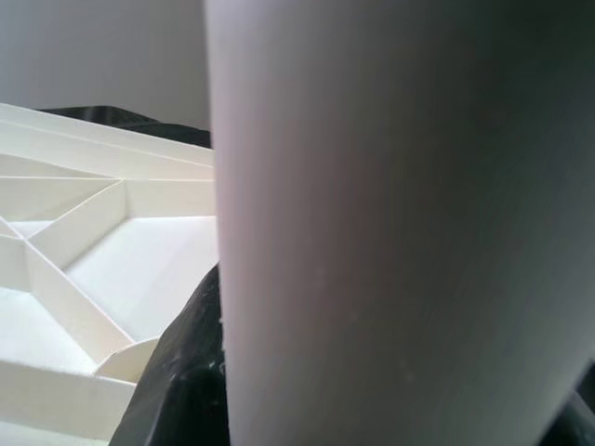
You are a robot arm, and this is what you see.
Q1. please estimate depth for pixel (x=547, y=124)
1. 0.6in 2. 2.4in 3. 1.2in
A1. 2

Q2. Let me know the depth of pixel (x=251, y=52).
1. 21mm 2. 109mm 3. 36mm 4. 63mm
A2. 4

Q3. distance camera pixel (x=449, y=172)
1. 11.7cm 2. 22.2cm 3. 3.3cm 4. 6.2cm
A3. 4

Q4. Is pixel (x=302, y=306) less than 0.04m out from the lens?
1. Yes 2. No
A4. 2

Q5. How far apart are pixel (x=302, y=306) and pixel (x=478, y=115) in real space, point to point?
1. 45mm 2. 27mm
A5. 1

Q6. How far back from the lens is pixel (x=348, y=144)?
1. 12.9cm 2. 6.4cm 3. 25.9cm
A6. 2

